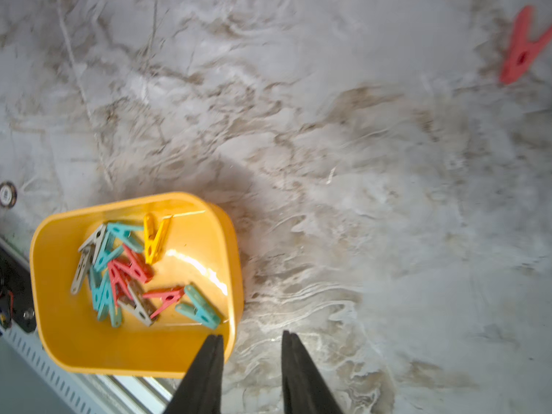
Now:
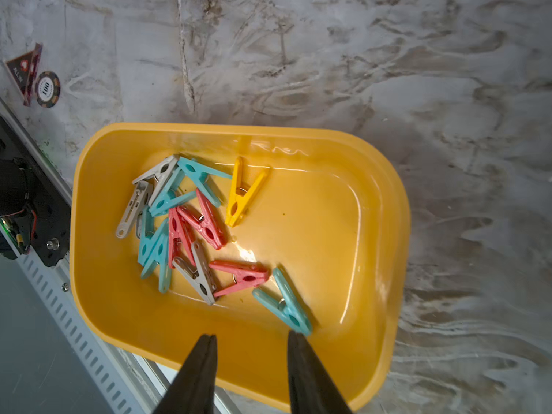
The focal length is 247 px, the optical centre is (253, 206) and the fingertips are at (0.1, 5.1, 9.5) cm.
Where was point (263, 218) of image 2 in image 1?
[173, 251]
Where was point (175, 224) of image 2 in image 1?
[113, 273]
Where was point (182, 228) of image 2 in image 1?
[119, 274]
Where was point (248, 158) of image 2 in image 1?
[154, 212]
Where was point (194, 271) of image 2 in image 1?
[134, 303]
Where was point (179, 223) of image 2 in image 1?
[116, 271]
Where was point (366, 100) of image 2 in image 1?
[217, 156]
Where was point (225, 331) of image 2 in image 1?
[163, 340]
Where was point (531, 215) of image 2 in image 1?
[324, 206]
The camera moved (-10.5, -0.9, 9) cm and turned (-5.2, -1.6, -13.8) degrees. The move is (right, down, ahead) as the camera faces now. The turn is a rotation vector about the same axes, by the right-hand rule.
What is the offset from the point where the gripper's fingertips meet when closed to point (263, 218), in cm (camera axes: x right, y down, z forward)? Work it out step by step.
In image 1: (173, 251)
Lens distortion: small
Without the rotation = (173, 251) rotated by (5.2, 1.6, 13.8) degrees = (176, 209)
Parallax in x = 176 - 263 = -87 px
Pixels from centre = 176 - 253 = -77 px
Depth = (focal length * move right - pixels from centre * move ahead) / parallax = (247 * (-10.5) - (-77) * 9) / (-87) = (-2593.5 - (-693)) / (-87) = -1900.5 / (-87) = 21.8 cm
Right of the camera = (x - centre x) * depth / focal length = (263 - 253) * 21.8 / 247 = 0.9 cm
Down from the camera = (y - centre y) * depth / focal length = (218 - 206) * 21.8 / 247 = 1.1 cm
Offset = (right, down, depth) - fingertips = (0.9, 1.1, 21.8) - (0.1, 5.1, 9.5) = (0.8, -4.0, 12.3) cm
If I closed now, would that point be between the fingertips? no
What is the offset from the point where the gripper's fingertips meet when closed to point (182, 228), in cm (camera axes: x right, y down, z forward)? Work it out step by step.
In image 1: (119, 274)
Lens distortion: small
Without the rotation = (119, 274) rotated by (5.2, 1.6, 13.8) degrees = (120, 218)
Parallax in x = 120 - 182 = -62 px
Pixels from centre = 120 - 253 = -133 px
Depth = (focal length * move right - pixels from centre * move ahead) / parallax = (247 * (-10.5) - (-133) * 9) / (-62) = (-2593.5 - (-1197)) / (-62) = -1396.5 / (-62) = 22.5 cm
Right of the camera = (x - centre x) * depth / focal length = (182 - 253) * 22.5 / 247 = -6.5 cm
Down from the camera = (y - centre y) * depth / focal length = (228 - 206) * 22.5 / 247 = 2.0 cm
Offset = (right, down, depth) - fingertips = (-6.5, 2.0, 22.5) - (0.1, 5.1, 9.5) = (-6.6, -3.1, 13.0) cm
If I closed now, would that point be between the fingertips? no
